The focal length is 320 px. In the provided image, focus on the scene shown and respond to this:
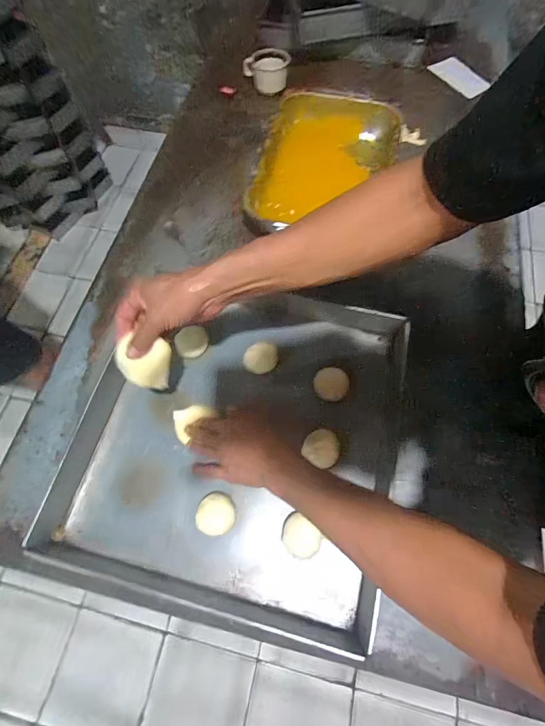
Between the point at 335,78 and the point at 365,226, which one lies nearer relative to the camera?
the point at 365,226

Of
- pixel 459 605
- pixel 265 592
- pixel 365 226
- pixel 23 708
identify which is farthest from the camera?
pixel 23 708

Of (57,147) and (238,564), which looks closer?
(238,564)

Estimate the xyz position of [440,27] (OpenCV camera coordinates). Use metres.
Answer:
(0.433, -0.865, 0.836)

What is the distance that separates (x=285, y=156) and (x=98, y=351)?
60.5 centimetres

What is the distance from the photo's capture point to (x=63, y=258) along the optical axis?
154.8 cm

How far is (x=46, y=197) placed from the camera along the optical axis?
158.4 cm

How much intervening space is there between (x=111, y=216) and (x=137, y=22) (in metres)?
0.793

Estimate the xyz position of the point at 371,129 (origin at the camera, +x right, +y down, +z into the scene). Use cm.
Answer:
(22.6, -53.6, 74.4)

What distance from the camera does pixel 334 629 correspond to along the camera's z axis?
0.419 meters

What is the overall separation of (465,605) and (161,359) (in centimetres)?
38.2

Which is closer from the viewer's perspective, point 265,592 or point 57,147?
point 265,592

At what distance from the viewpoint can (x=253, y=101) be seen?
2.642ft

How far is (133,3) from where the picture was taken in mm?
1314

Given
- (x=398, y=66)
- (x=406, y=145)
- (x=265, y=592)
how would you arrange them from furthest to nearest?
(x=398, y=66), (x=406, y=145), (x=265, y=592)

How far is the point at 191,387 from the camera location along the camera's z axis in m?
0.557

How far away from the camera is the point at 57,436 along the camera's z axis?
0.517 meters

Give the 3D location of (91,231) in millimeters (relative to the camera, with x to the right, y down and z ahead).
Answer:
(-911, -662, 1643)

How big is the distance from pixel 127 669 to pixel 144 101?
247.4 cm

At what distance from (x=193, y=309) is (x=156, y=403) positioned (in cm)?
24.6

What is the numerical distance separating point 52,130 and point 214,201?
1182mm

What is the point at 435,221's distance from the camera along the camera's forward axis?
1.029ft

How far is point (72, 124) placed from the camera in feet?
4.511
